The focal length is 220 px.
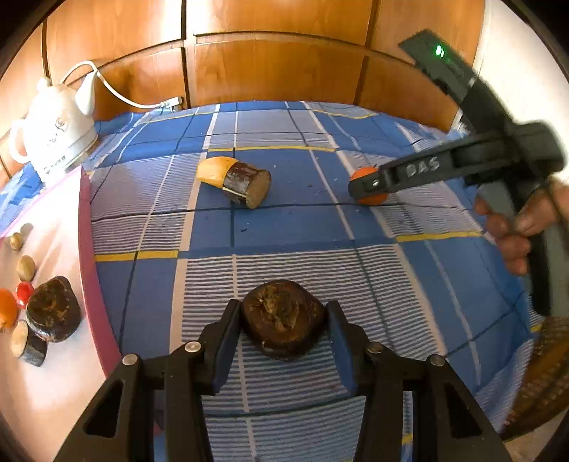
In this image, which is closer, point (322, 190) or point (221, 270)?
point (221, 270)

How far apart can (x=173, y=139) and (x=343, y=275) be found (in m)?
0.289

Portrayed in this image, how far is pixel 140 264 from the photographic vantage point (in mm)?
139

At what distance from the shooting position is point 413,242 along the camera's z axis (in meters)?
0.178

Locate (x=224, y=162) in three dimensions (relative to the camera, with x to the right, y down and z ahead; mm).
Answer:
(-52, -76, 181)

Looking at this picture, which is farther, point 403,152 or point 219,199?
point 403,152

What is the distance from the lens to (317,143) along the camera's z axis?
273 mm

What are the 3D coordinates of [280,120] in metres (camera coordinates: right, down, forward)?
(-0.004, -0.208, 0.314)

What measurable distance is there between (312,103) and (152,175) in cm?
35.1

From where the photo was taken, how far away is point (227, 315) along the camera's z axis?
96mm

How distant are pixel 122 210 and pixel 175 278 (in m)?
0.108

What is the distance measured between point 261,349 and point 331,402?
2.04 inches

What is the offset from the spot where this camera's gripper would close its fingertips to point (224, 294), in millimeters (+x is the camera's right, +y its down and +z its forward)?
(-37, -5, 4)

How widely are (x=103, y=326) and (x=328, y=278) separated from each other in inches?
6.04

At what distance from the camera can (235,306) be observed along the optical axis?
0.106 m

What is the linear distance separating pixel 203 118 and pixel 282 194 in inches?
9.77

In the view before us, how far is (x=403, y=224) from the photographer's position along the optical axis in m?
0.192

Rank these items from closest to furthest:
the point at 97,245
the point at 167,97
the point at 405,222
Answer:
1. the point at 97,245
2. the point at 405,222
3. the point at 167,97

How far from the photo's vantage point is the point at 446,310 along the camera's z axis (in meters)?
0.134

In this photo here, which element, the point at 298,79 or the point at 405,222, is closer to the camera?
the point at 405,222

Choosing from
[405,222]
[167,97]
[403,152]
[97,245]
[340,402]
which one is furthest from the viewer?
[167,97]

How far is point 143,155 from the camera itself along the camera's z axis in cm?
23.1

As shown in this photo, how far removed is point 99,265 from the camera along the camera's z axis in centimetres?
13.2

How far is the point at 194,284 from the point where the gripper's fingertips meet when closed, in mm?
59

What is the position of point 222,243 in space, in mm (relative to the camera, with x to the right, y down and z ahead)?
(-45, -3, 159)

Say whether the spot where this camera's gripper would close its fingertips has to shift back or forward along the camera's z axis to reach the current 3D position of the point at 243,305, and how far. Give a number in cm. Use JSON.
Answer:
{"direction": "back", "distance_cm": 2.1}

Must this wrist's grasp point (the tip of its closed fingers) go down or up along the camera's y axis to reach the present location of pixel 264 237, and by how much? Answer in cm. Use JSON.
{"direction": "up", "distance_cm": 4.3}
